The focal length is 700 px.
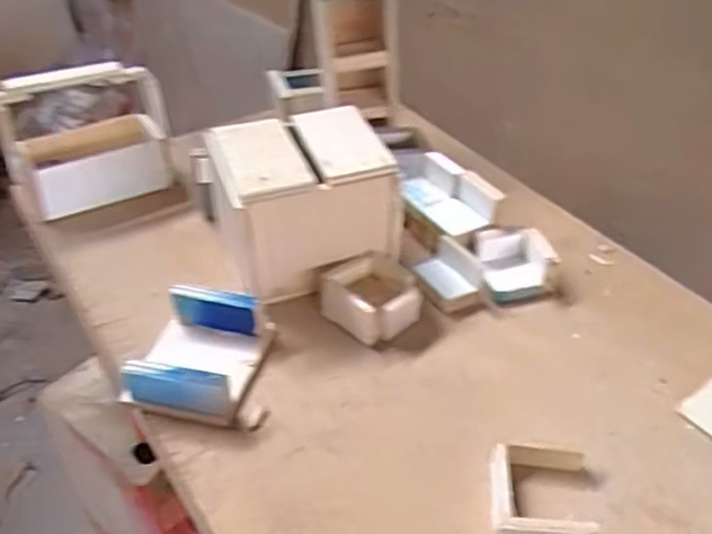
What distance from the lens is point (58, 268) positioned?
2.438 ft

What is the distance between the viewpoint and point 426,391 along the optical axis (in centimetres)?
61.8

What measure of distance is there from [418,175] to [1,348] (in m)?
1.302

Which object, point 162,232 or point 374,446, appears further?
point 162,232

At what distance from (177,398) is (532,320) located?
342 mm

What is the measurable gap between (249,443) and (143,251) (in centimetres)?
28.6

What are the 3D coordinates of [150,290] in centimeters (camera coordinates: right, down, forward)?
(-20.9, 2.4, 72.0)

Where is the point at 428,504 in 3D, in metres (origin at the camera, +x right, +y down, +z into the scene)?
(0.055, 0.181, 0.529)

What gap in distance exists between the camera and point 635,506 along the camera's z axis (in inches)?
20.82

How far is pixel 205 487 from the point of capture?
54.6 centimetres

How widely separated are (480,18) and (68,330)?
3.914ft

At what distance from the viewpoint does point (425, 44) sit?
3.689ft

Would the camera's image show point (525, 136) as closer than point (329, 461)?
No

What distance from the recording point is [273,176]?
625 mm

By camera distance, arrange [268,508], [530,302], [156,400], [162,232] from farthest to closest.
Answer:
[162,232] > [530,302] > [156,400] > [268,508]

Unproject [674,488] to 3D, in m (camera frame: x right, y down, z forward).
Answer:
(0.250, 0.174, 0.536)

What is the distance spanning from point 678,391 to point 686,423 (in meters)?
0.033

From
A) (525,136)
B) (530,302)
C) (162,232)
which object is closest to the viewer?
(530,302)

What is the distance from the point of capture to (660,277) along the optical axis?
733mm

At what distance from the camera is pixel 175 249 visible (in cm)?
76.7

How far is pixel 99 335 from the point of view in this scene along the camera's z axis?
68.5 cm

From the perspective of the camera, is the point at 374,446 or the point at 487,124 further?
the point at 487,124

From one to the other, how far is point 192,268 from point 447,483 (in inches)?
13.92
